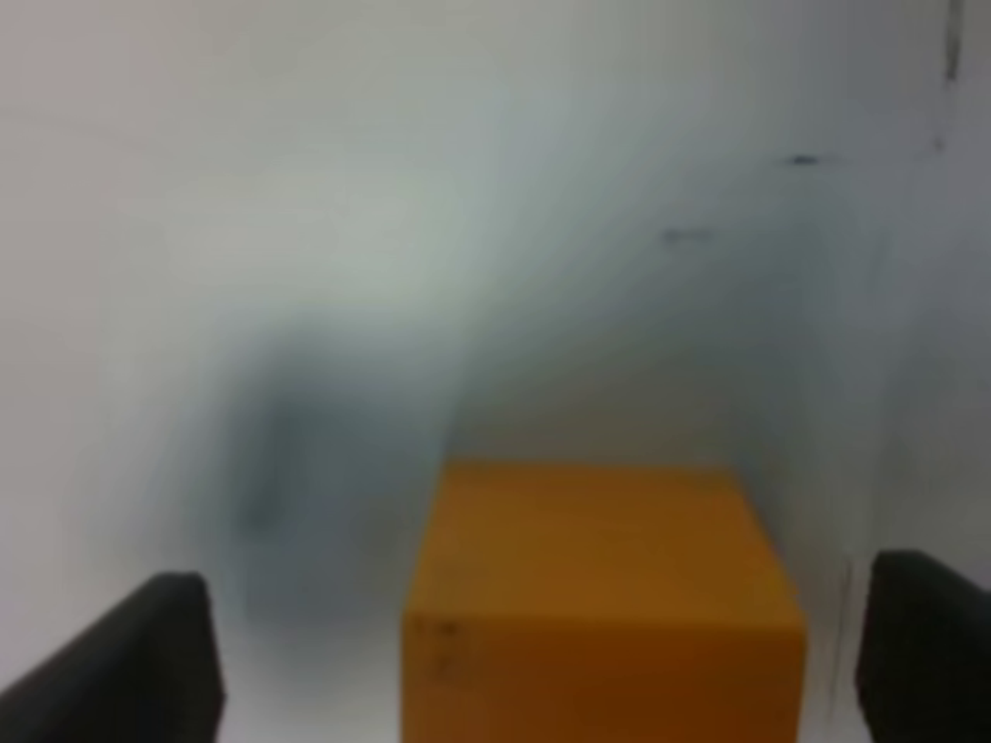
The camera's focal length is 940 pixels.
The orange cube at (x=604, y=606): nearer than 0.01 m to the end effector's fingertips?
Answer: No.
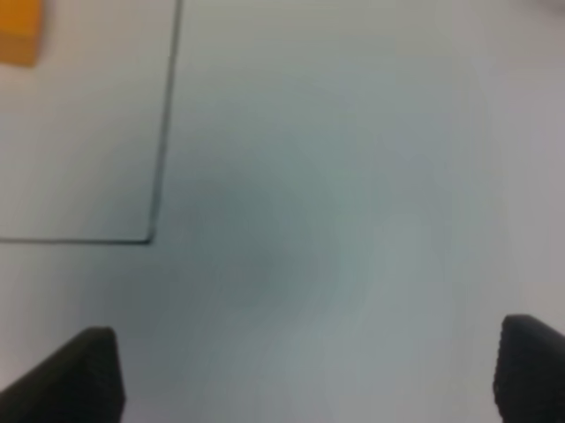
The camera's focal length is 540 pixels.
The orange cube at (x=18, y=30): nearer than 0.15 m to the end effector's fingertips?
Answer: No.
